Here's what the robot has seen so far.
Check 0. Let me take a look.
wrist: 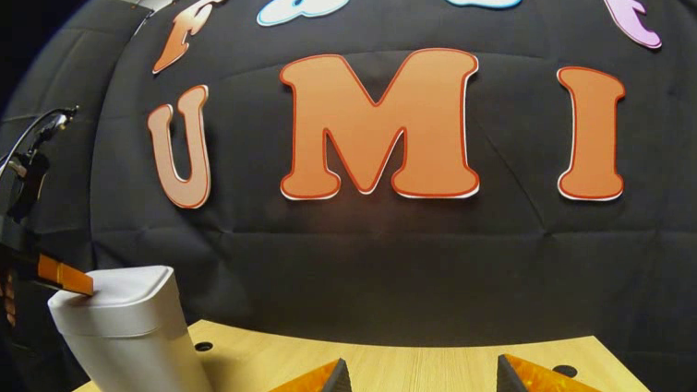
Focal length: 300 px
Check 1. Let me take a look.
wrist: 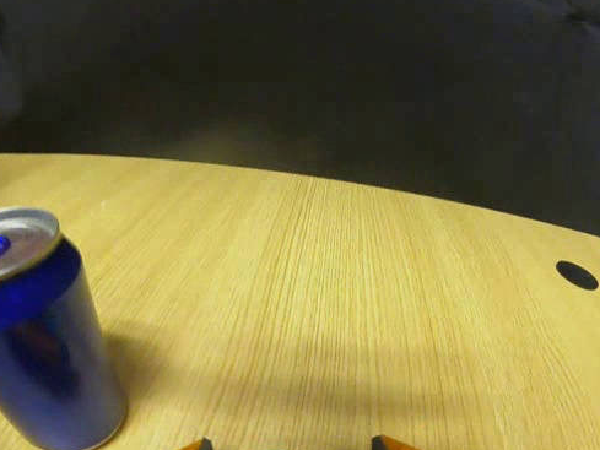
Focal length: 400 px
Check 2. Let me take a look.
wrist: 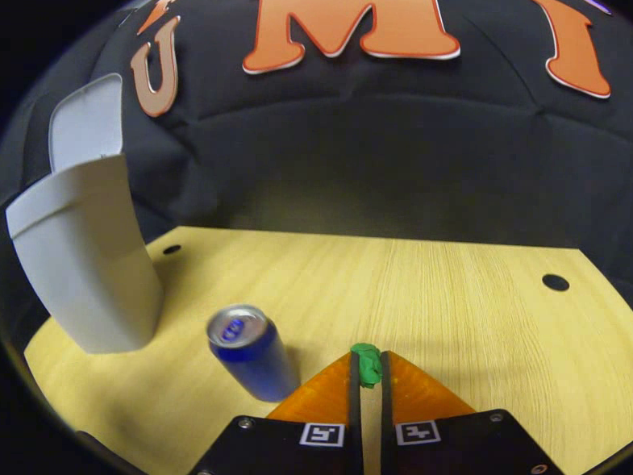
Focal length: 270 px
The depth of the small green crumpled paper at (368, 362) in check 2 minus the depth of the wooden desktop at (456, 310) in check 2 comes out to -16.3 centimetres.
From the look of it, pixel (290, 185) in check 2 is 49.4 centimetres from the camera.
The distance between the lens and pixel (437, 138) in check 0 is 49.0 centimetres.
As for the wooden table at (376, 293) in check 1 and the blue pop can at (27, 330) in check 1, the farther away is the wooden table.
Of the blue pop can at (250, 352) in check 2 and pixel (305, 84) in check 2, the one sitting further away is pixel (305, 84) in check 2.
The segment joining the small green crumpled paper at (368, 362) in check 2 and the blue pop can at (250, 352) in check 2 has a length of 8.4 centimetres.
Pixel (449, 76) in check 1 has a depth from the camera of 37.0 centimetres.
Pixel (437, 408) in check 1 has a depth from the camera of 17.9 centimetres.
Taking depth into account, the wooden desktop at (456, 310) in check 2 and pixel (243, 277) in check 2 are 33.4 centimetres apart.
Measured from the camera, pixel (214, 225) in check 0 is 62.8 centimetres away.
